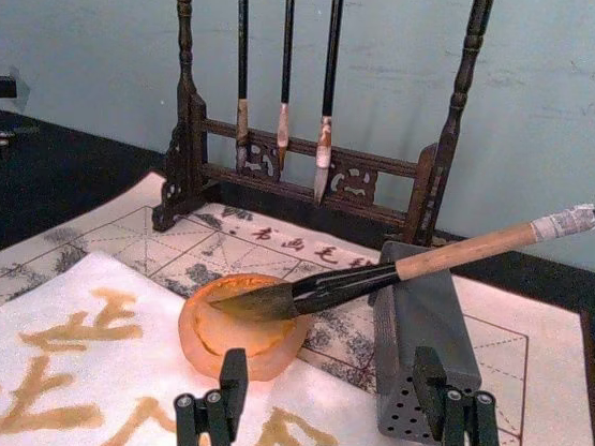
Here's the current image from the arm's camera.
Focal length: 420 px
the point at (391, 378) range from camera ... 0.225 m.
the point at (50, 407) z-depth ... 0.252 m.
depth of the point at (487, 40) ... 0.385 m.
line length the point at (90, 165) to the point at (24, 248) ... 0.216 m.
